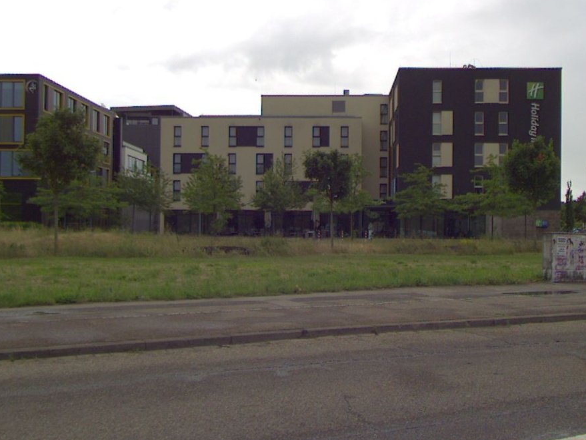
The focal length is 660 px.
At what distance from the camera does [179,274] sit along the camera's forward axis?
14.0 metres

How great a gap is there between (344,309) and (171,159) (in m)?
68.9

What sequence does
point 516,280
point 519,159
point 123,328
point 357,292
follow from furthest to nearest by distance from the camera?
point 519,159 > point 516,280 > point 357,292 > point 123,328

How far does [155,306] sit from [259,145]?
66735mm

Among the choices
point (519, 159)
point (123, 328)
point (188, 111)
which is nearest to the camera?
point (123, 328)

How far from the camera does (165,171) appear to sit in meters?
67.1

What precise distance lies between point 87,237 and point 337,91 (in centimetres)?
5294

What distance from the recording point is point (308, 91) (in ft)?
255

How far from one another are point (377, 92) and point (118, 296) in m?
69.8

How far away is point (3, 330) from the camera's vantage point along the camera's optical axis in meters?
7.36

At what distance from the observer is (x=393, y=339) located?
7.42 m

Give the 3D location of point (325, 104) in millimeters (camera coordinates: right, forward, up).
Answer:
(3808, 77631, 13153)

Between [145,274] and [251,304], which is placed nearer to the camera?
[251,304]

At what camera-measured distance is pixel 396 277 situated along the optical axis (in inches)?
538

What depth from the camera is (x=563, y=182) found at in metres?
69.3

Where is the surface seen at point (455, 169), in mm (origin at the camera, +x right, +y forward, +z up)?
(15857, 63973, 4715)

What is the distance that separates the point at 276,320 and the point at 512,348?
281 cm

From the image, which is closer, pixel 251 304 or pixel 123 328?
pixel 123 328

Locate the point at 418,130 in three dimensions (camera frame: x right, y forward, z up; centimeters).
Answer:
(1232, 6420, 840)

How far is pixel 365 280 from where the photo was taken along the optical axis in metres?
13.2

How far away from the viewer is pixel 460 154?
63927mm

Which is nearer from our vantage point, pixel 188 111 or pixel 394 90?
pixel 394 90

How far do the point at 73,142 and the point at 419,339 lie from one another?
19.9 m
